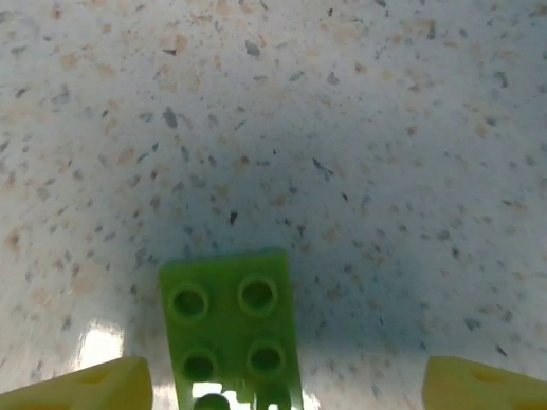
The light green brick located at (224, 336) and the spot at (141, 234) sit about 3.4 cm from each other.
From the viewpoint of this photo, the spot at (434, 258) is 10.9 cm away.
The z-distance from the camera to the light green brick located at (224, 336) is 9.9 cm.
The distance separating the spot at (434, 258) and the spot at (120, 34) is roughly 9.8 cm.
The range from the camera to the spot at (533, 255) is 11.0 cm.
